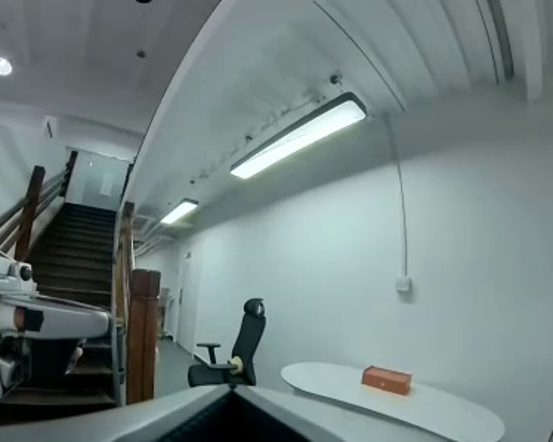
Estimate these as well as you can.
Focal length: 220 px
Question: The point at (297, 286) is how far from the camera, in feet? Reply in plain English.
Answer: Depth: 6.4 feet.

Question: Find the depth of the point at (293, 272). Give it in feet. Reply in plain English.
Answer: Close to 6.7 feet.

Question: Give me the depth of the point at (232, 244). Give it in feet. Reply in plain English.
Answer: Looks like 9.7 feet.

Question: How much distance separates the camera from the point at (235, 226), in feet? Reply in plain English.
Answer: It's about 9.9 feet away.

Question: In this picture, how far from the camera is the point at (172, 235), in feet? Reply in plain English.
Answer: The depth is 16.3 feet.

